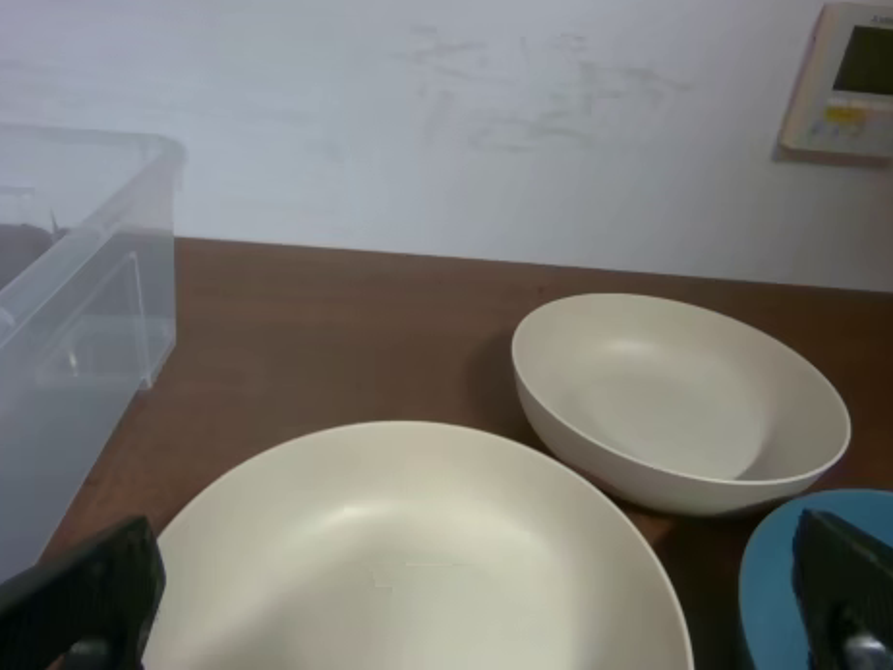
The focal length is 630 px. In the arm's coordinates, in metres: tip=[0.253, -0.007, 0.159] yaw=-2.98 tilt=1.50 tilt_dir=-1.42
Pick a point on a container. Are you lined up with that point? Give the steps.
Container: at (31, 294)
Where the gripper would land if lowered vertically: below the picture
Error right in the picture: about -0.165 m
Error up in the picture: about 0.150 m
Picture right, in the arm's axes = (cos(yaw), sin(yaw)) = (cos(-2.98), sin(-2.98)) = (-0.987, -0.161)
Picture up, in the arm's axes = (-sin(yaw), cos(yaw)) = (0.161, -0.987)
Move = error right * picture right + error up * picture up = -0.165 * (-0.987, -0.161) + 0.150 * (0.161, -0.987) = (0.187, -0.121) m
Goal = tip + move = (0.253, -0.007) + (0.187, -0.121) = (0.440, -0.128) m
Length of the move = sqrt(0.187^2 + (-0.121)^2) = 0.223 m
Lined up (within 0.02 m)? 0.223 >= 0.02, so no
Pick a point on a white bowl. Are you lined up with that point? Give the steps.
White bowl: at (675, 402)
Where the gripper would land if lowered vertically: below the picture
Error right in the picture: about 0.166 m
Error up in the picture: about 0.295 m
Picture right, in the arm's axes = (cos(yaw), sin(yaw)) = (cos(-2.98), sin(-2.98)) = (-0.987, -0.161)
Picture up, in the arm's axes = (-sin(yaw), cos(yaw)) = (0.161, -0.987)
Move = error right * picture right + error up * picture up = 0.166 * (-0.987, -0.161) + 0.295 * (0.161, -0.987) = (-0.116, -0.318) m
Goal = tip + move = (0.253, -0.007) + (-0.116, -0.318) = (0.137, -0.325) m
Length of the move = sqrt((-0.116)^2 + (-0.318)^2) = 0.338 m
Lined up (within 0.02 m)? 0.338 >= 0.02, so no
